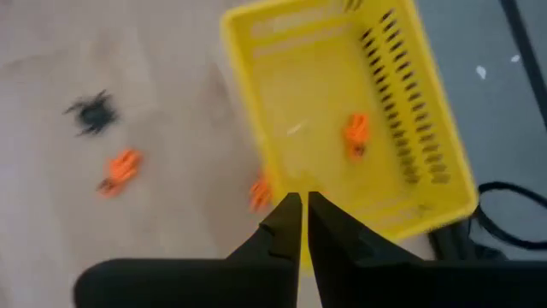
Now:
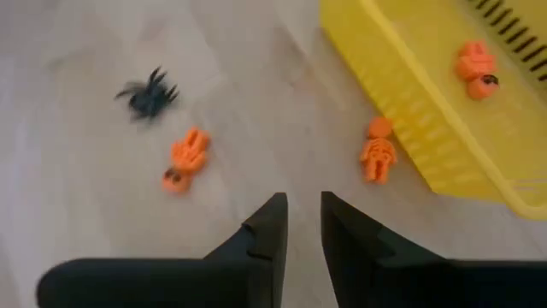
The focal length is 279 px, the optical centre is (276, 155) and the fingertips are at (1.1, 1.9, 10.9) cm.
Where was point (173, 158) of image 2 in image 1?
[109, 171]
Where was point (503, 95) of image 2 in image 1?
[369, 162]
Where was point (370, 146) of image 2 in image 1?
[257, 184]
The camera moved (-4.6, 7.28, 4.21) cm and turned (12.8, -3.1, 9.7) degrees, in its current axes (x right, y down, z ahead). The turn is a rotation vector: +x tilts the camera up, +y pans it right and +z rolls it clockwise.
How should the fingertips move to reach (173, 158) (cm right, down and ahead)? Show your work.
Same point in image 1: (109, 171)
Lens distortion: small
Corrected for the turn = (109, 171) rotated by (-12.8, 3.1, -9.7) degrees = (132, 261)
Shift in y = 261 - 158 = 103 px
Pixels from centre = 261 - 155 = 106 px
Depth = (focal length * move down - pixels from centre * move ahead) / shift = (279 * 7.28 - 106 * 4.21) / 103 = (2031.12 - 446.26) / 103 = 1584.86 / 103 = 15.4 cm
Right of the camera = (x - centre x) * depth / focal length = (173 - 276) * 15.4 / 279 = -5.7 cm
Down from the camera = (y - centre y) * depth / focal length = (158 - 155) * 15.4 / 279 = 0.2 cm
From the fingertips = (right, down, depth) - fingertips = (-5.7, 0.2, 15.4) - (1.1, 1.9, 10.9) = (-6.8, -1.7, 4.5) cm
Between the fingers? no
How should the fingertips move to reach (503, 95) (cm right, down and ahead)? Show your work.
Same point in image 1: (369, 162)
Lens distortion: small
Corrected for the turn = (369, 162) rotated by (-12.8, 3.1, -9.7) degrees = (394, 208)
Shift in y = 208 - 95 = 113 px
Pixels from centre = 208 - 155 = 53 px
Depth = (focal length * move down - pixels from centre * move ahead) / shift = (279 * 7.28 - 53 * 4.21) / 113 = (2031.12 - 223.13) / 113 = 1807.99 / 113 = 16.0 cm
Right of the camera: about 13.2 cm
Down from the camera: about -3.5 cm
From the fingertips = (right, down, depth) - fingertips = (13.2, -3.5, 16.0) - (1.1, 1.9, 10.9) = (12.1, -5.4, 5.1) cm
Between the fingers? no
